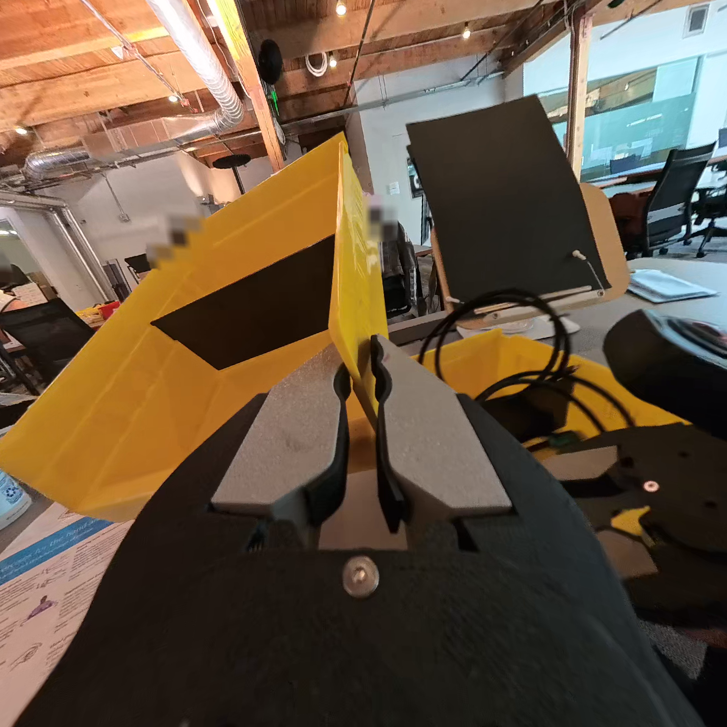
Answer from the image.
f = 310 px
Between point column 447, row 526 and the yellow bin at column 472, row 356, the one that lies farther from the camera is the yellow bin at column 472, row 356.
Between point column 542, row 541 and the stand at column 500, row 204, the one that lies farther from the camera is the stand at column 500, row 204.
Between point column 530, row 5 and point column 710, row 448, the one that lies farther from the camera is point column 530, row 5.
